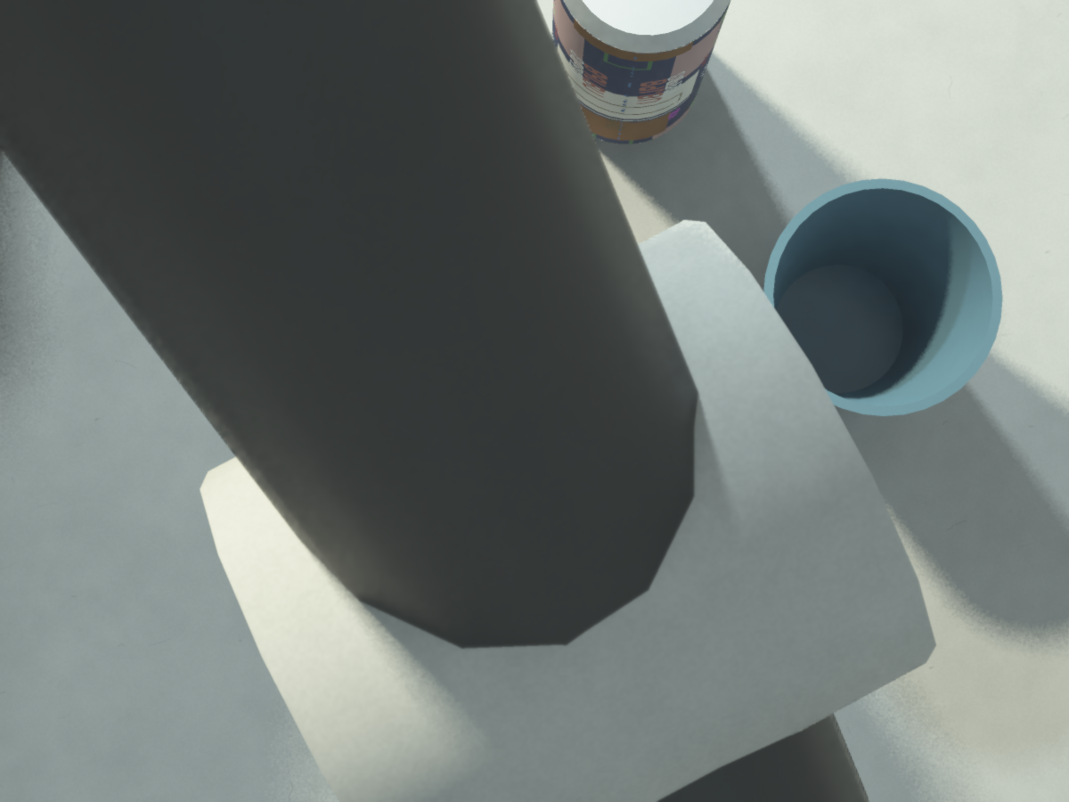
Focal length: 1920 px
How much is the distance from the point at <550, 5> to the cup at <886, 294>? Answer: 157 millimetres
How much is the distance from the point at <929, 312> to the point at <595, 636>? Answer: 414 millimetres
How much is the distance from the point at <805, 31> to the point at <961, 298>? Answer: 128 millimetres
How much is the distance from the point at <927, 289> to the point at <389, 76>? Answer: 482 millimetres
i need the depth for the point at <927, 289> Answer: 642 millimetres
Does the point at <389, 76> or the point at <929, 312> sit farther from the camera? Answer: the point at <929, 312>
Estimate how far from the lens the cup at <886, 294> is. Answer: 674 millimetres
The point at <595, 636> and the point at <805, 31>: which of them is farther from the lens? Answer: the point at <805, 31>
